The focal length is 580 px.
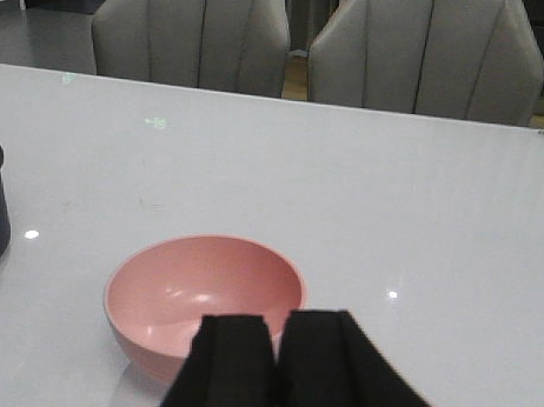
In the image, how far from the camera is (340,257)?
21.11 inches

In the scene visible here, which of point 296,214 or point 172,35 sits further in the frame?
point 172,35

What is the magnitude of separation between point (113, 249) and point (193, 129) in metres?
0.308

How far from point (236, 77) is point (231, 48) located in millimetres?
66

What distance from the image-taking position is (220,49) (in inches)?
54.91

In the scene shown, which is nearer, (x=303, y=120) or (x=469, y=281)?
(x=469, y=281)

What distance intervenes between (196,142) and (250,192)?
150mm

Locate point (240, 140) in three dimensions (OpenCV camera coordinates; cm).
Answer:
(-4.2, -8.4, 77.0)

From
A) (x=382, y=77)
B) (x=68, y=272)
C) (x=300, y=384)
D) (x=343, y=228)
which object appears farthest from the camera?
(x=382, y=77)

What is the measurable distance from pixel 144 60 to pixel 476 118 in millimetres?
784

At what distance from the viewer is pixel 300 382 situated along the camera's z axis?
8.6 cm

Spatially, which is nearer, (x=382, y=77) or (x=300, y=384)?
(x=300, y=384)

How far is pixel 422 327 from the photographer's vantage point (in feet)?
1.495

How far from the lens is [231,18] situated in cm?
136.2

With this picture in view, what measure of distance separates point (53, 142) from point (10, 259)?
0.264m

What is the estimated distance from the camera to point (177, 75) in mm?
1444

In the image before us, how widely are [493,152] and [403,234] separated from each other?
27.7cm

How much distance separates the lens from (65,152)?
0.706 meters

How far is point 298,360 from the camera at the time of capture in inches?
3.62

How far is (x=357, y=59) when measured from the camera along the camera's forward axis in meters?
1.264

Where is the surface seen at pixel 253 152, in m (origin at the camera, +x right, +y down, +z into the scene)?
(-0.023, -0.065, 0.737)

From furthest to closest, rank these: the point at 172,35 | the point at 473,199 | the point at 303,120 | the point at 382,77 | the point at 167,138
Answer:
the point at 172,35 → the point at 382,77 → the point at 303,120 → the point at 167,138 → the point at 473,199

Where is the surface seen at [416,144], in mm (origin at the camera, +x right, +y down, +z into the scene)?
(196, -81, 790)
